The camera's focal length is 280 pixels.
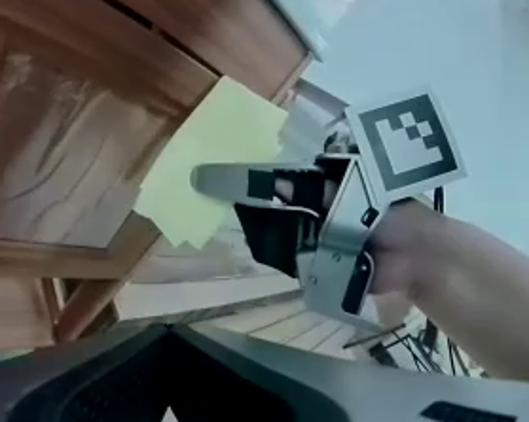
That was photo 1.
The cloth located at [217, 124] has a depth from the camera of 23.3 centimetres.
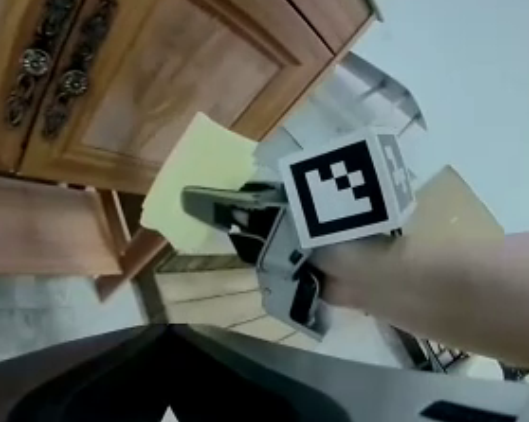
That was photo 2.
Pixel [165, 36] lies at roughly 21.1 centimetres from the camera.
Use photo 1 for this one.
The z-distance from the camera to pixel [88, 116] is 17.5 centimetres.
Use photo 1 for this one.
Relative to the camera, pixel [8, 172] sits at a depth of 15.8 centimetres.
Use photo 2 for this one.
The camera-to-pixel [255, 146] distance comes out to 27.1 centimetres.
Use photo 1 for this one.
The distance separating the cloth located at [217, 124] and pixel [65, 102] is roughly 12.3 centimetres.
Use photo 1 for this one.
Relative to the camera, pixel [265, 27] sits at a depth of 21.7 centimetres.
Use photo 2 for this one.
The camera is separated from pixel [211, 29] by 23.1 centimetres.
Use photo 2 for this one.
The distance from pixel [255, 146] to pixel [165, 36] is 12.9 centimetres.
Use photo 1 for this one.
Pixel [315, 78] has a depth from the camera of 255.7 centimetres.
